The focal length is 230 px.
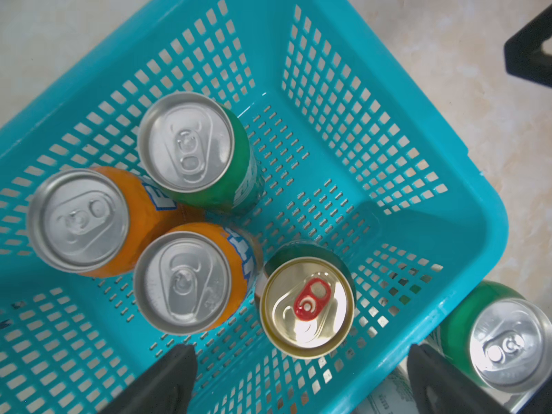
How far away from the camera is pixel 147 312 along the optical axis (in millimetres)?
131

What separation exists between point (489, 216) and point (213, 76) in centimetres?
22.8

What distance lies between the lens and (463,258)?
0.463 feet

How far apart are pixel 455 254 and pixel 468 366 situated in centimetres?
6.4

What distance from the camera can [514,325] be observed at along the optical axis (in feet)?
0.41

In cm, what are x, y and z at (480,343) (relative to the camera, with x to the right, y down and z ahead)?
(12.3, 7.6, 12.5)

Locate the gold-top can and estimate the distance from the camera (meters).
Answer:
(308, 306), 0.125 meters

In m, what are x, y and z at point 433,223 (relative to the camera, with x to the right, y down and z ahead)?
(0.124, 0.012, 0.172)

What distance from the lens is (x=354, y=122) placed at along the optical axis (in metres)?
0.18

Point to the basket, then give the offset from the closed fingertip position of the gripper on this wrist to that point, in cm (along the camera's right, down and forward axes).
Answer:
[475,214], offset (12.1, -5.1, 4.7)

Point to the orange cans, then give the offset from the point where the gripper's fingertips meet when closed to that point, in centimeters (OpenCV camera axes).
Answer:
(184,283), offset (-5.8, -1.5, 3.7)

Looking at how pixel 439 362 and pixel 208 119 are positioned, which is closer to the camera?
pixel 439 362

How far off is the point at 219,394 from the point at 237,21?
309 millimetres

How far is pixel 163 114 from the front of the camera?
0.458 ft

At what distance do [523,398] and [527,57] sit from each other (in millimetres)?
329

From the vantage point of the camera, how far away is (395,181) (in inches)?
7.76

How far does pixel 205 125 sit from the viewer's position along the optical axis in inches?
5.44

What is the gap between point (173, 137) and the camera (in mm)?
138

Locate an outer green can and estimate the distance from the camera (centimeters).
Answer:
(511,345), 12.3 centimeters

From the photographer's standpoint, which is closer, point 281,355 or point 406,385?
point 406,385

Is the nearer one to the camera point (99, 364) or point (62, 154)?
point (62, 154)
